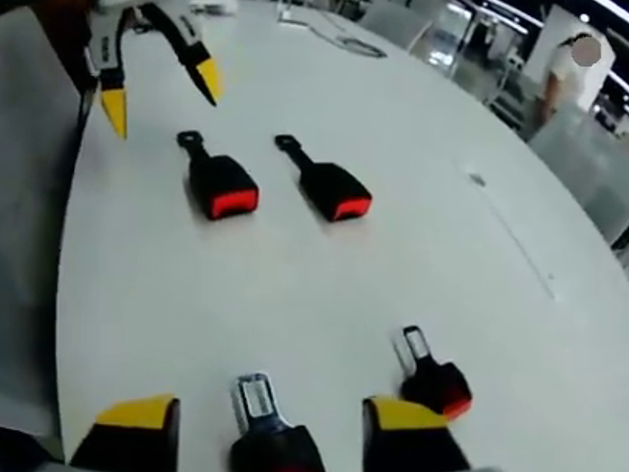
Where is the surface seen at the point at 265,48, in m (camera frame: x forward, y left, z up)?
(0.705, 0.100, 0.463)

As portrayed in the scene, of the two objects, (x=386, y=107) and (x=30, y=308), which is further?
(x=386, y=107)

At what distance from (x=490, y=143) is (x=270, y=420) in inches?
31.93

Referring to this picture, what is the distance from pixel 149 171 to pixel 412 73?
3.087 ft

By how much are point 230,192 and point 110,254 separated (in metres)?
0.116

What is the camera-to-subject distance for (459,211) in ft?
1.433

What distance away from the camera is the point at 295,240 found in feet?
0.993

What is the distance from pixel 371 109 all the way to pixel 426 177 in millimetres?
201

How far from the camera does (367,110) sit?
575mm

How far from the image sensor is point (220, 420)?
180 mm

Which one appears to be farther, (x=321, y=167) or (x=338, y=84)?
(x=338, y=84)

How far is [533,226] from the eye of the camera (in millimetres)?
508

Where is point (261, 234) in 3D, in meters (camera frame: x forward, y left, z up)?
(0.296, 0.049, 0.002)

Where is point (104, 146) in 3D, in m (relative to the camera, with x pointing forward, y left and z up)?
(0.317, 0.241, 0.112)

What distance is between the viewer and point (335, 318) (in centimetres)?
26.0

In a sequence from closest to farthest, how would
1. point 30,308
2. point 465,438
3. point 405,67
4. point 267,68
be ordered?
point 30,308, point 465,438, point 267,68, point 405,67

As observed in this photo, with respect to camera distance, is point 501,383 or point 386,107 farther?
point 386,107

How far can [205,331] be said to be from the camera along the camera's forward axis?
217mm

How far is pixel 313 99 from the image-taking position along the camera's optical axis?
539 millimetres

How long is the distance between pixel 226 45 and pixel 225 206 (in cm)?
59.1

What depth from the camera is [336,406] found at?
0.211 meters

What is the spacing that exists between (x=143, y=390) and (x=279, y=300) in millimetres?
125

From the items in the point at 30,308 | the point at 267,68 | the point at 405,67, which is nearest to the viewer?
the point at 30,308
